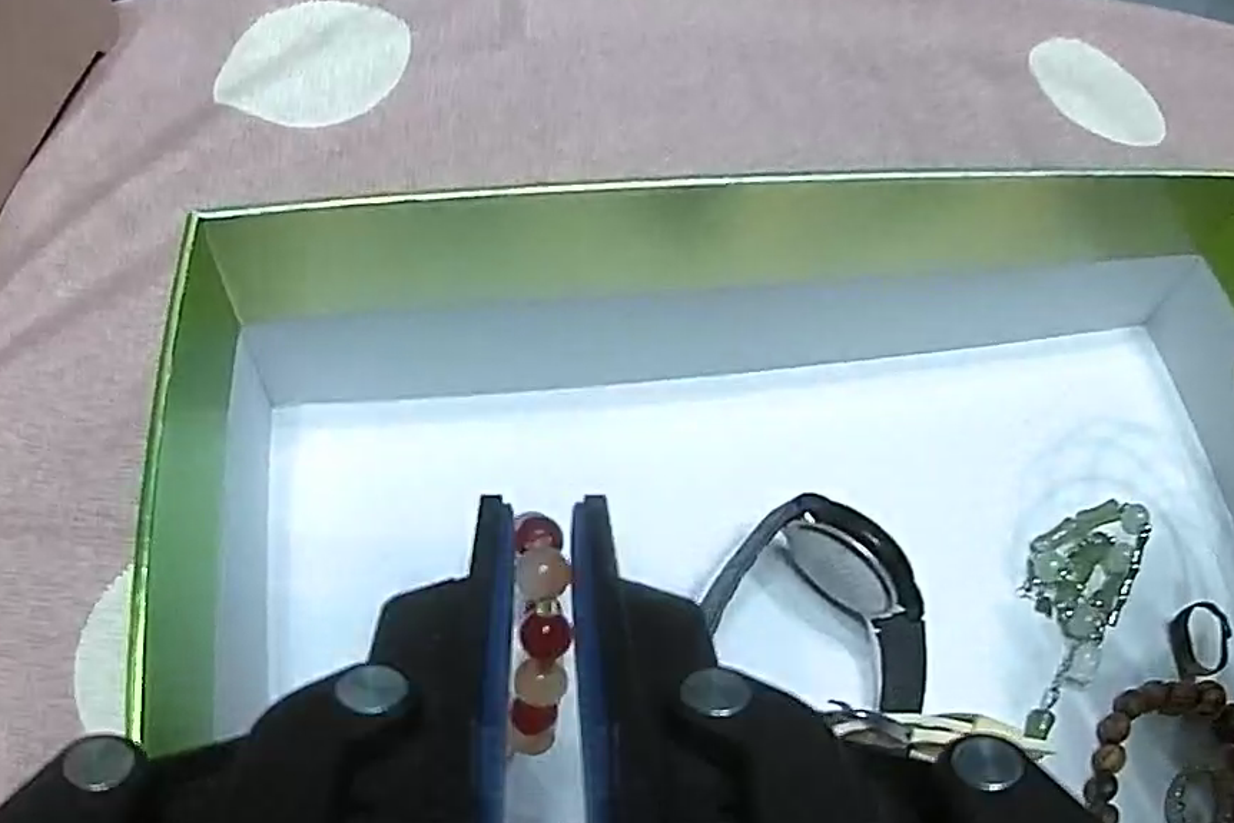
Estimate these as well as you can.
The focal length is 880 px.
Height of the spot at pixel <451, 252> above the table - 6 centimetres
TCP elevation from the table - 7 centimetres
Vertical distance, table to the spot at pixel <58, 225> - 0 centimetres
